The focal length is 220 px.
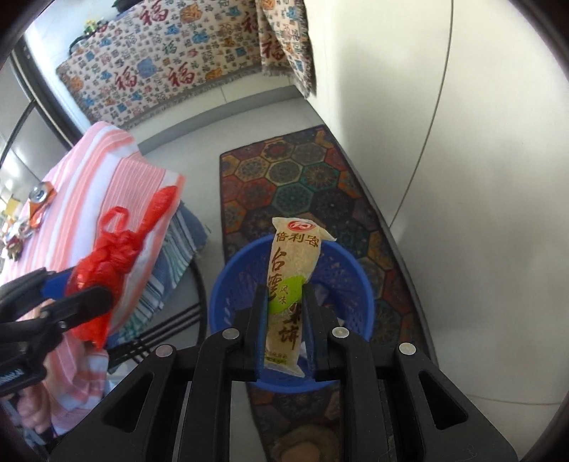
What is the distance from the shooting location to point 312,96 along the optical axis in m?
0.714

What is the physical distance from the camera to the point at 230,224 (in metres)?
0.690

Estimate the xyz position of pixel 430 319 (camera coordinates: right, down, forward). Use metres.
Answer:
(0.311, 0.177, 0.359)

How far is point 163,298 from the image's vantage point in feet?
1.269

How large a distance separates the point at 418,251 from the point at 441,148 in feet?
0.719

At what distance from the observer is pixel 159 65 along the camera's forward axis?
608 millimetres

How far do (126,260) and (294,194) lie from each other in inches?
24.63

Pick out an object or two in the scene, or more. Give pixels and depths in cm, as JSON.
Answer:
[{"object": "yellowish snack packet", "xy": [290, 284], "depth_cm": 10.8}, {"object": "hexagon-patterned rug", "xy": [294, 174], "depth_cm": 74.2}, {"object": "patterned cloth", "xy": [170, 67], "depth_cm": 63.8}, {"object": "red bag", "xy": [106, 263], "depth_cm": 9.7}]

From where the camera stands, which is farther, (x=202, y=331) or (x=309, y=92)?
(x=309, y=92)

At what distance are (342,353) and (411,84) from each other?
0.343m

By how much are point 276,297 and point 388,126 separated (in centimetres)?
38.4

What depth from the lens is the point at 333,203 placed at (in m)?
0.663

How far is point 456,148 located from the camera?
0.192 meters

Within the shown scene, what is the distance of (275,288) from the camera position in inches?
4.27

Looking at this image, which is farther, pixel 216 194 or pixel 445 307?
pixel 216 194

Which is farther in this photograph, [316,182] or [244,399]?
[316,182]

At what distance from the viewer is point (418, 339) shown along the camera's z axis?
0.439 meters

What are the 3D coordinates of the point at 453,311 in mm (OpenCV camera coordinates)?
(293, 130, 273)
